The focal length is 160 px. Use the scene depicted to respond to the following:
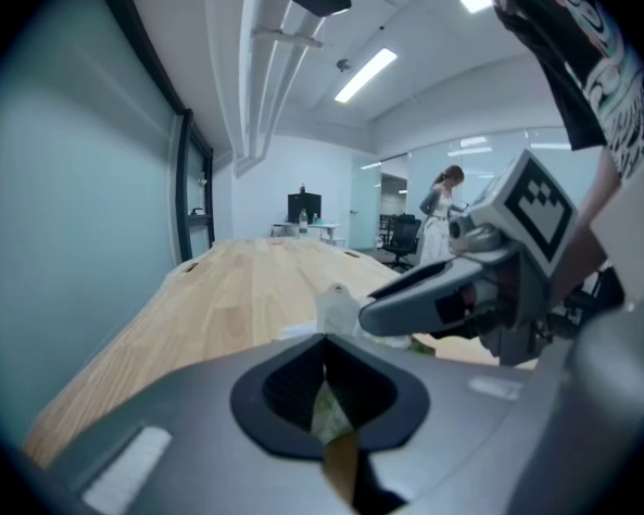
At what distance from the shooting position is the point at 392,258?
349.5 centimetres

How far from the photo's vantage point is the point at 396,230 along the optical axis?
9.734 ft

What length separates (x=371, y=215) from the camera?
4.036 meters

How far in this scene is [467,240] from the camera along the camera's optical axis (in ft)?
0.386

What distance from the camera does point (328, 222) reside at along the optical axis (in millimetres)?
3583

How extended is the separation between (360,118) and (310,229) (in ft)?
10.140

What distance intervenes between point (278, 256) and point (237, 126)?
1.920 meters

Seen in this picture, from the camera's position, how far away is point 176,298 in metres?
0.305

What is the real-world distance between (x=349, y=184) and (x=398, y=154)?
1.315m

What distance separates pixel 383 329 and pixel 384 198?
454.7 cm

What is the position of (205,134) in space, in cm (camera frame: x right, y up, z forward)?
(-116.7, 123.4, 119.0)

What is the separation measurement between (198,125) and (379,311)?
190.6cm

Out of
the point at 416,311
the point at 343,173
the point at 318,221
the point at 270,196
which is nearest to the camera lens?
the point at 416,311

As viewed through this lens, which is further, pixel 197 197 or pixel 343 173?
pixel 343 173

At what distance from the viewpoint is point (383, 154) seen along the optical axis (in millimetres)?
3466

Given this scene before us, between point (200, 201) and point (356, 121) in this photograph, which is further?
point (356, 121)

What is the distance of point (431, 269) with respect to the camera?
14.3cm

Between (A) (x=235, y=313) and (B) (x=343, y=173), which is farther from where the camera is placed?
(B) (x=343, y=173)

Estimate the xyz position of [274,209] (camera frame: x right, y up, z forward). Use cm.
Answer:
(-93.4, 94.6, 304.6)

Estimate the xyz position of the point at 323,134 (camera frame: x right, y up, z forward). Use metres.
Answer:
(0.022, 2.673, 3.031)

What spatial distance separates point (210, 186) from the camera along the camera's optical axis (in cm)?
166.7

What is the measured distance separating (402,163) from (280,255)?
420.9 cm

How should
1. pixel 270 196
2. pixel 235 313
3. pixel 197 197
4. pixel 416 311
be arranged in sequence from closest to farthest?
pixel 416 311
pixel 235 313
pixel 197 197
pixel 270 196
